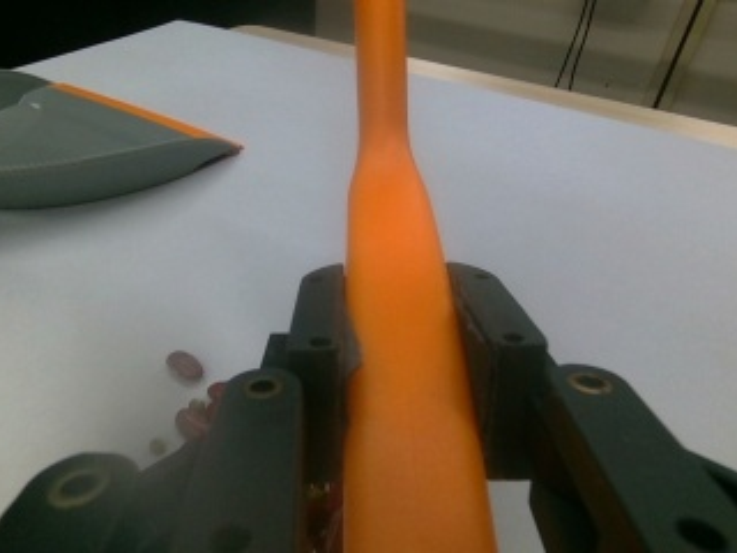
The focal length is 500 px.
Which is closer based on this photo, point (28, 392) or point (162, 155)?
point (28, 392)

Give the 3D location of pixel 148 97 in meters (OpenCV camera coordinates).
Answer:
(-0.160, -0.130, 0.357)

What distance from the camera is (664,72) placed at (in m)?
1.240

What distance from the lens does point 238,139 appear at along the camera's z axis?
311 mm

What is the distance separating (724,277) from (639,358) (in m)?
0.076

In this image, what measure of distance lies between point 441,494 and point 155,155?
0.234 m

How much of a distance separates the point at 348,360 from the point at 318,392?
0.010 meters

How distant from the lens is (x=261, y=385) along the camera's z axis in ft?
0.237

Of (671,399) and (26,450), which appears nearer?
(26,450)

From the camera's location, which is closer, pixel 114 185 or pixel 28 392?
pixel 28 392

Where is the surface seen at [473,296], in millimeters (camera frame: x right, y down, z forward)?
(19, 4, 93)

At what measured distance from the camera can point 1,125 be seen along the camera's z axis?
0.305m

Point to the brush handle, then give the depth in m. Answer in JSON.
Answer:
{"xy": [392, 173], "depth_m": 0.108}

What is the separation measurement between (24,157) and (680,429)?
0.340 meters

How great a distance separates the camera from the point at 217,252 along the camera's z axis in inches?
8.80

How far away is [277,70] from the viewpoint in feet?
1.343

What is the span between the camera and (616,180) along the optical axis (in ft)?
0.947

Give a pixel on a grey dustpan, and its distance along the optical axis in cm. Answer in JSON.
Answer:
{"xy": [10, 139], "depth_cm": 29.4}

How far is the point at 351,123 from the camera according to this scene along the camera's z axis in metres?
0.334
